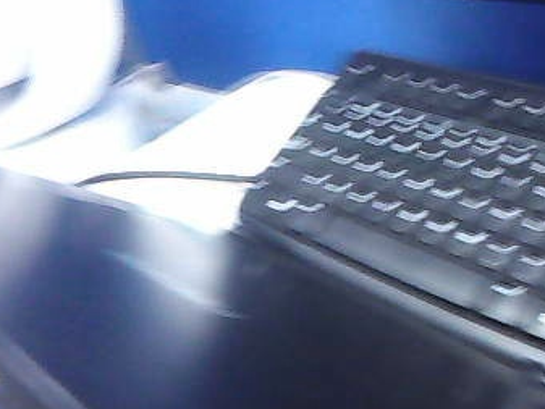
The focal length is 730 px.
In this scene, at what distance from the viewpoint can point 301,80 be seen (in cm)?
63.7

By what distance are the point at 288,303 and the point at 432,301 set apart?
7.1 centimetres

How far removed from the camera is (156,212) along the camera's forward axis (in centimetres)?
49.8

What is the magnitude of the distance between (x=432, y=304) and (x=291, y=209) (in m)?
0.117

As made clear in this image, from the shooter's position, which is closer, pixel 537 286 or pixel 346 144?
pixel 537 286

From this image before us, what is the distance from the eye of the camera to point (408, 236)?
0.381 metres

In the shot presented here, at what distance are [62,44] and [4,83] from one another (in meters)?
0.058

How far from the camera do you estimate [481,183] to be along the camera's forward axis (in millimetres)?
379

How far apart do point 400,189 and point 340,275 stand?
2.32 inches

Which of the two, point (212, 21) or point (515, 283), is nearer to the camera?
point (515, 283)

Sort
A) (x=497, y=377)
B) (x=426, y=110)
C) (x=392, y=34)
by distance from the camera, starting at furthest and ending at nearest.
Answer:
(x=392, y=34) > (x=426, y=110) > (x=497, y=377)

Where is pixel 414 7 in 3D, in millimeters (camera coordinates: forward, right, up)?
(536, 104, 144)

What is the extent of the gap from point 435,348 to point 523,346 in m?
0.039

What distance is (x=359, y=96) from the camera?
1.544 feet

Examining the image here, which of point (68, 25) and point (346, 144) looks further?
point (68, 25)

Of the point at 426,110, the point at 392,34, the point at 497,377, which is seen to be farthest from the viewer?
the point at 392,34

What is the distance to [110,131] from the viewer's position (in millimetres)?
727

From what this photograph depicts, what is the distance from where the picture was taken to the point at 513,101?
1.326 feet

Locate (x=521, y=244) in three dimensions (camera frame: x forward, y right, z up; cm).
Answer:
(34.6, 12.1, -1.9)

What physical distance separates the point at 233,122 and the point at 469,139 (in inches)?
9.51

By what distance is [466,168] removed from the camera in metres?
0.389

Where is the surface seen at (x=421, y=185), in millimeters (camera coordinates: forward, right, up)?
(399, 82, 11)

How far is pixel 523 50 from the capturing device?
1.614ft
